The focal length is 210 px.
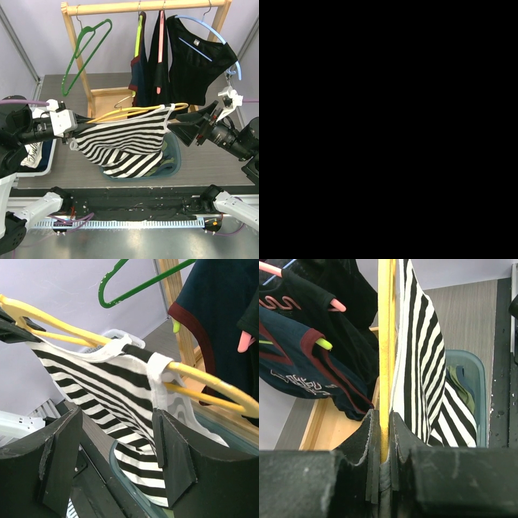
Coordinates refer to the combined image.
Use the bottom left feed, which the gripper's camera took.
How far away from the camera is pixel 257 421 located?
497mm

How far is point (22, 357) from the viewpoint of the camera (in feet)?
2.560

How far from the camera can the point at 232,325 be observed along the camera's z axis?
1.010ft

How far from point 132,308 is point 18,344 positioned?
50.9 centimetres

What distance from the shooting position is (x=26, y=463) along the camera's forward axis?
2.47 inches

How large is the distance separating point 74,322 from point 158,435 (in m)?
0.794

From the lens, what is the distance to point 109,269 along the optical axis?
0.815 m

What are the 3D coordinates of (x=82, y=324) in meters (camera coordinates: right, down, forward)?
(-0.193, -0.263, 0.855)

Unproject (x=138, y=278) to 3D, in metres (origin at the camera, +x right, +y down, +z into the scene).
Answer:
(0.040, -0.474, 0.904)

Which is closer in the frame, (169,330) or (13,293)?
(13,293)

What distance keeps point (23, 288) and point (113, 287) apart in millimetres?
345

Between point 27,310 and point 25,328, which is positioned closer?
point 27,310

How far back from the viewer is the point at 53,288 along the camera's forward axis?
2.403 feet

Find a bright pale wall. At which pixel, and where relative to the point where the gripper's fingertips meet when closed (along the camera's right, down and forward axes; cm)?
[45,286], offset (-28.2, -37.1, 56.5)

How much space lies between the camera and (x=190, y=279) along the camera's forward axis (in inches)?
10.49

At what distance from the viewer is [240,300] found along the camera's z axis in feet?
0.951

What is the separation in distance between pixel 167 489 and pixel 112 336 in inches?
33.91

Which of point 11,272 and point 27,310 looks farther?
point 11,272
